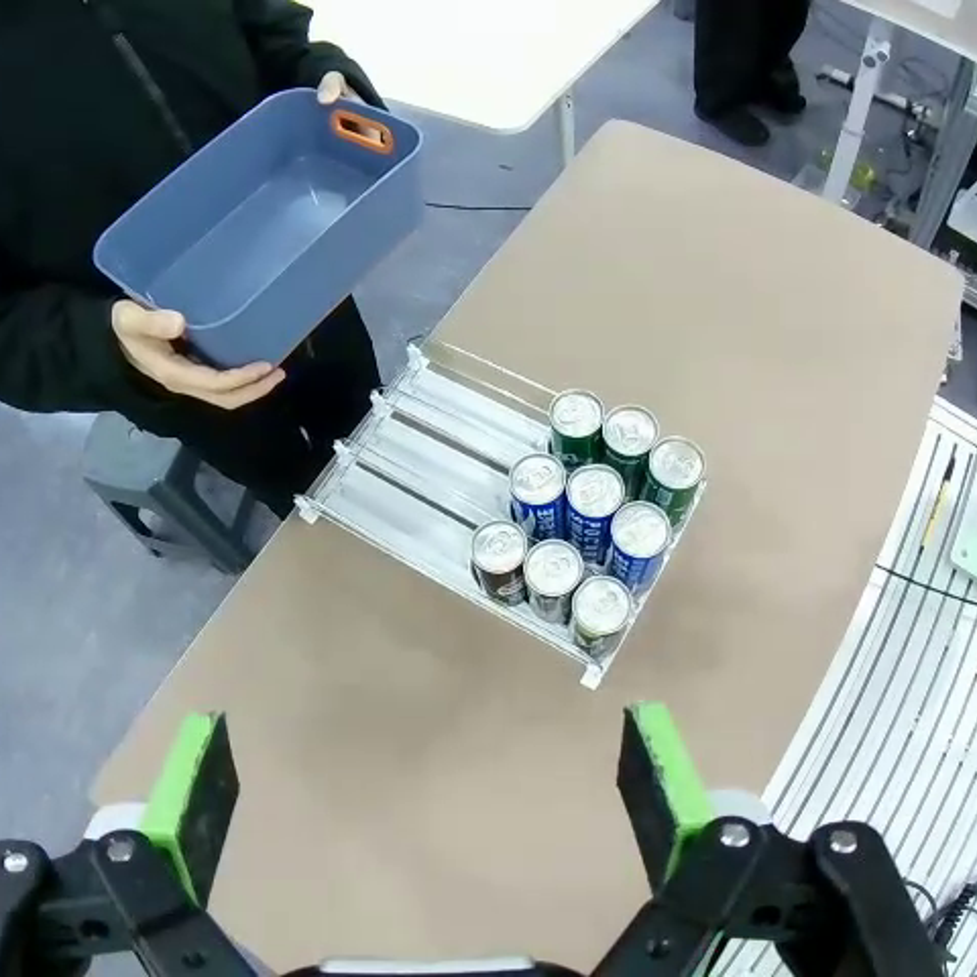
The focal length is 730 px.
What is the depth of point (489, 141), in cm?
230.4
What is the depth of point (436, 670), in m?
0.734
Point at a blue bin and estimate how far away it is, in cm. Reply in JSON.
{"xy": [265, 228], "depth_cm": 68.0}
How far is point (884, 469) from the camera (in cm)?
73.0
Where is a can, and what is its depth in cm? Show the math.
Position in the image: (554, 564)
Opposite edges: (526, 582), (579, 582)
Size in pixels = 579 - 526 = 53 px
True size ≈ 4.6 cm
Depth = focal length * true size / size in pixels = 730 * 4.6 / 53 = 63.4 cm
